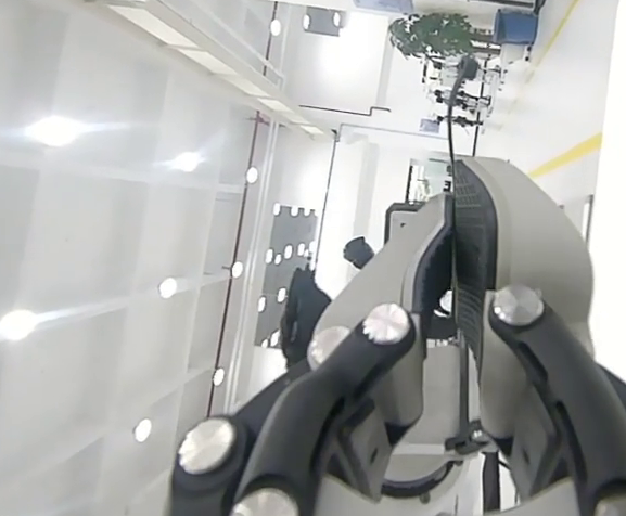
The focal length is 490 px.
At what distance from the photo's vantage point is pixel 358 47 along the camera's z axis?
7.028 meters

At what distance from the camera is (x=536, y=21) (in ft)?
15.526

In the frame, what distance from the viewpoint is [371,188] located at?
7.384 meters

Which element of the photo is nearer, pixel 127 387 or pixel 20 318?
pixel 20 318

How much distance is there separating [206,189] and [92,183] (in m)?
1.700

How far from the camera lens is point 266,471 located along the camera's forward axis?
83 millimetres

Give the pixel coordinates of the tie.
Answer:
(449, 120)

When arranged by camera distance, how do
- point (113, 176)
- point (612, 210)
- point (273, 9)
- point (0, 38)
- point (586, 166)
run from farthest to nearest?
point (273, 9) → point (113, 176) → point (0, 38) → point (586, 166) → point (612, 210)

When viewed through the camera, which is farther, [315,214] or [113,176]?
[315,214]

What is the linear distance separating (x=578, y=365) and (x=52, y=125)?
18.717ft

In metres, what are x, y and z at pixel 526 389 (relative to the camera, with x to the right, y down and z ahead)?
(0.042, 0.026, 0.092)

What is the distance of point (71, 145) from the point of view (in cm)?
529.0

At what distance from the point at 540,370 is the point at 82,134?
5.856m

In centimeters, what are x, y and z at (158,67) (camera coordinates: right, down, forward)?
(-171.5, -229.0, 616.4)

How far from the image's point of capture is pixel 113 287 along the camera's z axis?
19.889ft

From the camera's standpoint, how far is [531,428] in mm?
91

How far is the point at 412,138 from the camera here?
7.125 metres

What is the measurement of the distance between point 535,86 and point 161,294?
506.7 cm
